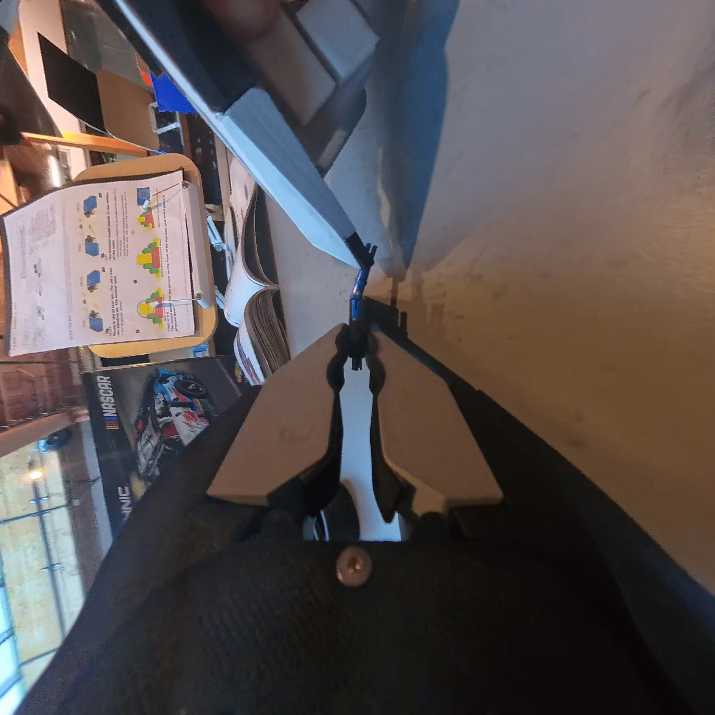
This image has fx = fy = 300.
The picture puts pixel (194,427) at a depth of 57.6 cm.
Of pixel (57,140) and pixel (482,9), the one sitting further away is pixel (57,140).
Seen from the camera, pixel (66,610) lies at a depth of 450.9 cm.
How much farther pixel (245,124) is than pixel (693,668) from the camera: 2.7 cm.
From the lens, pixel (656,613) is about 6.5 cm away.
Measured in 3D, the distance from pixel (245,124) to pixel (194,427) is 59.8 cm.
